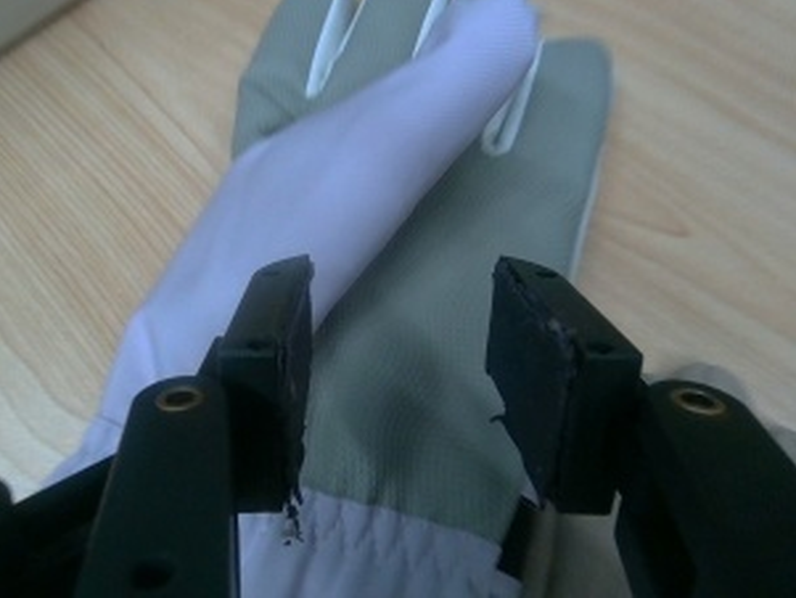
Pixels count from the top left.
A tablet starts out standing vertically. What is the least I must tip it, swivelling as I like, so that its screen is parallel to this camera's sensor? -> 67 deg
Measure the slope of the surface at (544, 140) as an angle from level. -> 12 deg
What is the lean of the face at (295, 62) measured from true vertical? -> 78 deg
